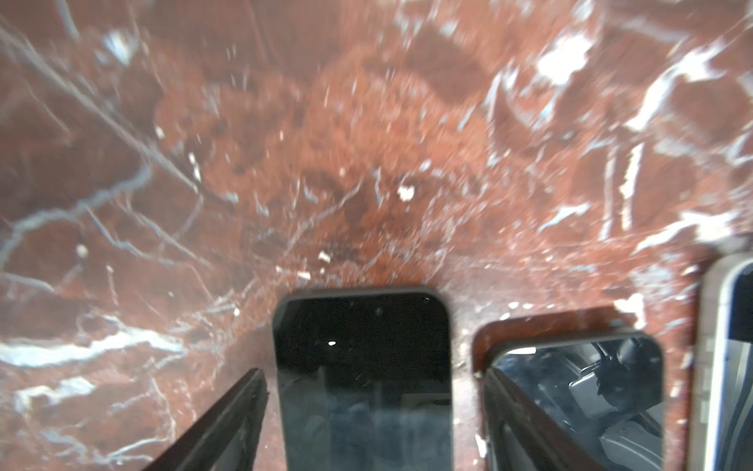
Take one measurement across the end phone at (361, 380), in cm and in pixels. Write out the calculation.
Physical size ~ 7.2 cm
Endpoints: (277, 382), (451, 378)
Size in pixels = sqrt((451 - 277)**2 + (382 - 378)**2) = 174 px
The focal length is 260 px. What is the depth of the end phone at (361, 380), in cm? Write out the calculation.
Depth = focal length * physical size / size in pixels = 260 * 7.2 / 174 = 10.8 cm
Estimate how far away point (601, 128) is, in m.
0.106
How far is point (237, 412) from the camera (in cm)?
7.6
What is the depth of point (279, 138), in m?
0.106
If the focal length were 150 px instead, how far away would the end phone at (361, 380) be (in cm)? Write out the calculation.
Depth = focal length * physical size / size in pixels = 150 * 7.2 / 174 = 6.2 cm
